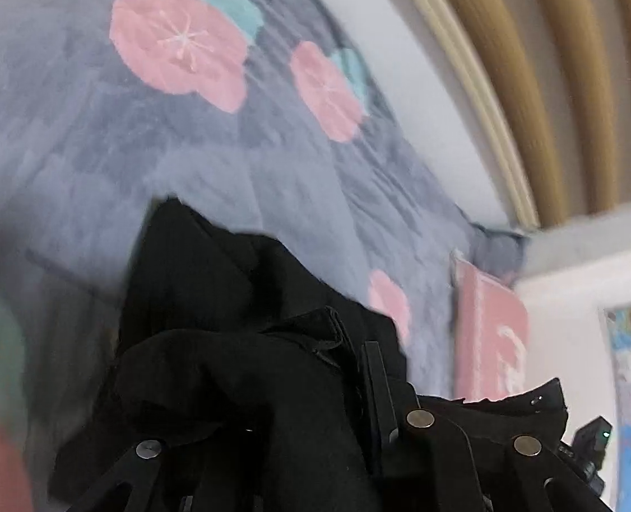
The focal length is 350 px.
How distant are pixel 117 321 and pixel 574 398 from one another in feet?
4.287

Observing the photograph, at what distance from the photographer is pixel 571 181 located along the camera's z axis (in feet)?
2.574

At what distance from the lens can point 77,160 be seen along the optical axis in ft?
0.810

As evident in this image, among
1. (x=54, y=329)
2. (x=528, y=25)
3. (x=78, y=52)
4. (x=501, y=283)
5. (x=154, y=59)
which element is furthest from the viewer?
(x=501, y=283)

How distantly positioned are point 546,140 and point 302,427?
3.074ft

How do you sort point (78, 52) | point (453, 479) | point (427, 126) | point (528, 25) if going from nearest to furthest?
point (453, 479)
point (78, 52)
point (528, 25)
point (427, 126)

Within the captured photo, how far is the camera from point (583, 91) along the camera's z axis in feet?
1.851

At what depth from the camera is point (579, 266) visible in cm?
92.8

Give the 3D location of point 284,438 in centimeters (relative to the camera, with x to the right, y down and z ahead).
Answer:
(-0.7, 3.8, 6.5)

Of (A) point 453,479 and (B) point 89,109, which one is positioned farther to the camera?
(B) point 89,109

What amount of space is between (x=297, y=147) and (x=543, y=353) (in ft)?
3.658

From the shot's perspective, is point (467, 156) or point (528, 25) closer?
point (528, 25)

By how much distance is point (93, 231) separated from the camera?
0.256m

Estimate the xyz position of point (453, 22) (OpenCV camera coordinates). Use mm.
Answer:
(270, -482, 550)

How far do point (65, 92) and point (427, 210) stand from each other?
30.98 inches

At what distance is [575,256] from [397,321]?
0.819 meters

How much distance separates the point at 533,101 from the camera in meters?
0.640

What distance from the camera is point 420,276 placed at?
74.5 cm

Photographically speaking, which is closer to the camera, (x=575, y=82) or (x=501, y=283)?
(x=575, y=82)

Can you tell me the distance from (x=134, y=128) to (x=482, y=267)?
107.1cm

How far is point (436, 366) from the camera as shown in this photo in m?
0.726

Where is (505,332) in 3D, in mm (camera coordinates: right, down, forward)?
(541, 219, 871)

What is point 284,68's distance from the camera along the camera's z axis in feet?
1.644
